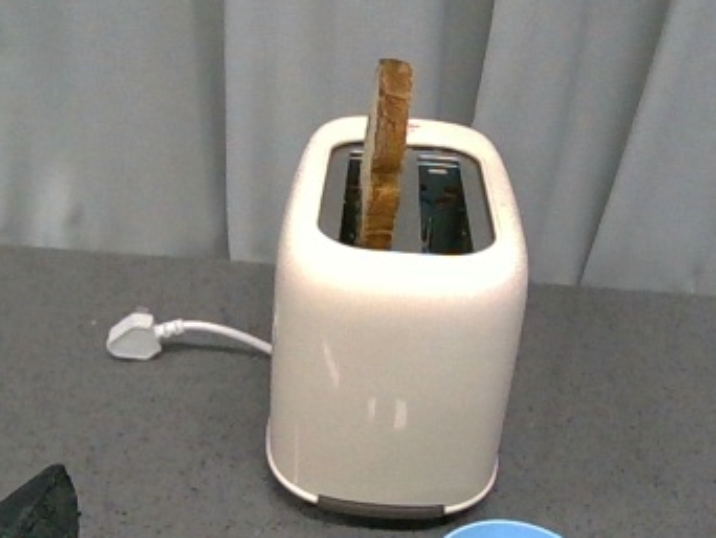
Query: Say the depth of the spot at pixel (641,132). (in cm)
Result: 65.1 cm
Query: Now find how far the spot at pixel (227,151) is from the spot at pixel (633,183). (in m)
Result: 0.326 m
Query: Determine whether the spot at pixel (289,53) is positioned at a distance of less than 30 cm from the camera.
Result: no
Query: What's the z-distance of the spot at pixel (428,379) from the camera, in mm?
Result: 416 mm
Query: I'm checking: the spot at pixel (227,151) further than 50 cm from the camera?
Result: yes
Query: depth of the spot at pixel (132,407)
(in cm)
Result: 54.7 cm
